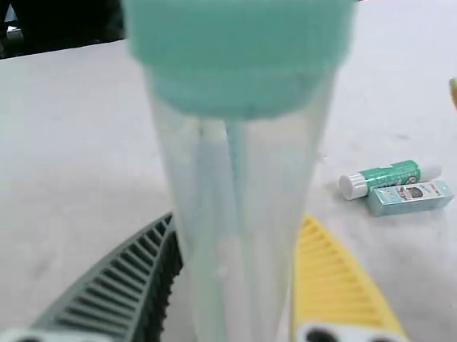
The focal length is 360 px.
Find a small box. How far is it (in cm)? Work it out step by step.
Location: (429, 195)
Opposite edges: (368, 204), (451, 192)
Apparent span = √((451 - 368)² + (204 - 192)²) = 84 px
Real span ≈ 6.1 cm
Distance = focal length × real span / apparent span = 360 × 6.1 / 84 = 26.1 cm
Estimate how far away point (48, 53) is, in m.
0.45
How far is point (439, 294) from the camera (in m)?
0.23
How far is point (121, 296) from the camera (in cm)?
9.2
